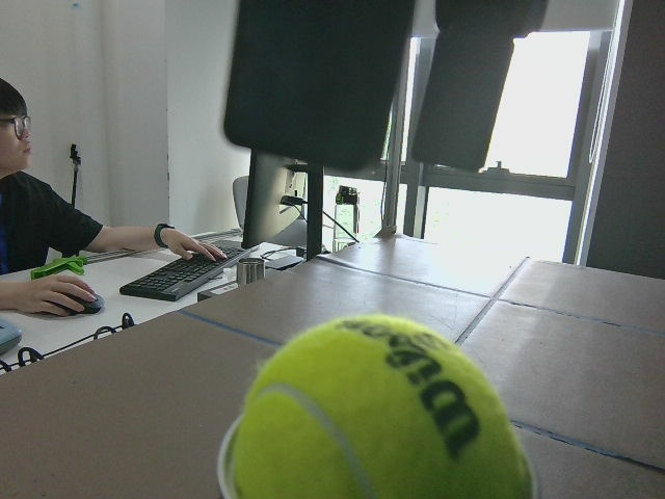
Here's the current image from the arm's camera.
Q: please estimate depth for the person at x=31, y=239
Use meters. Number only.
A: 1.29
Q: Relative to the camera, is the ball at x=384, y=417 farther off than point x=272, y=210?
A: No
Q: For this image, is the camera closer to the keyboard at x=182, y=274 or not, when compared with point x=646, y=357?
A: No
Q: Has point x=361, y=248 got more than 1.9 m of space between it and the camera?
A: No
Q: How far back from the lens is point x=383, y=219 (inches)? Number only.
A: 55
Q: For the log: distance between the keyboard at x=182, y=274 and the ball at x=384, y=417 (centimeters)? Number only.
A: 115
